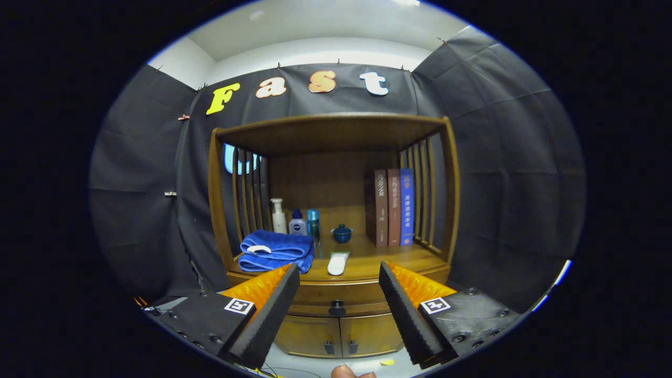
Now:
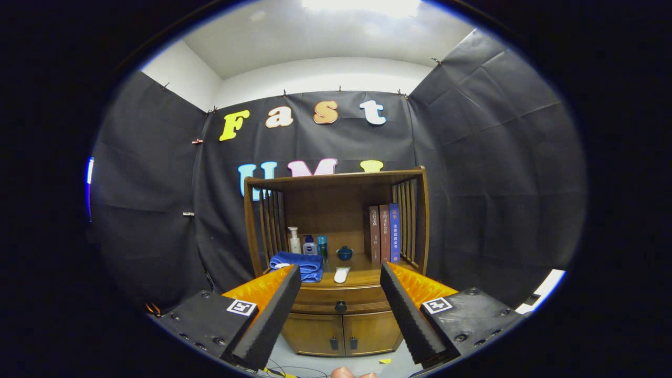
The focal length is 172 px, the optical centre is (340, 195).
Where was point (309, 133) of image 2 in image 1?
[303, 101]
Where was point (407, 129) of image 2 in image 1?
[411, 102]
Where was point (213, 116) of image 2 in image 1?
[203, 93]
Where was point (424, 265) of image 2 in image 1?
[450, 248]
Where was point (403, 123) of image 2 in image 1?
[407, 96]
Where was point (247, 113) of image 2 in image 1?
[237, 86]
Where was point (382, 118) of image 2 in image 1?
[384, 89]
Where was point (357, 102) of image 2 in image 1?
[357, 73]
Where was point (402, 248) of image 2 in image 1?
[415, 227]
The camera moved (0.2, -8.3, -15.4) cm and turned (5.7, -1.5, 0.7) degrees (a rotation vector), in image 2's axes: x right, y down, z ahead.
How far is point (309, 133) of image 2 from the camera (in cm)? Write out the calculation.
Same point in image 1: (303, 101)
Lens distortion: too large to triangulate
Depth ~ 120.8 cm
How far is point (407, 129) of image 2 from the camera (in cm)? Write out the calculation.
Same point in image 1: (411, 102)
Lens distortion: too large to triangulate
Depth ~ 125.2 cm
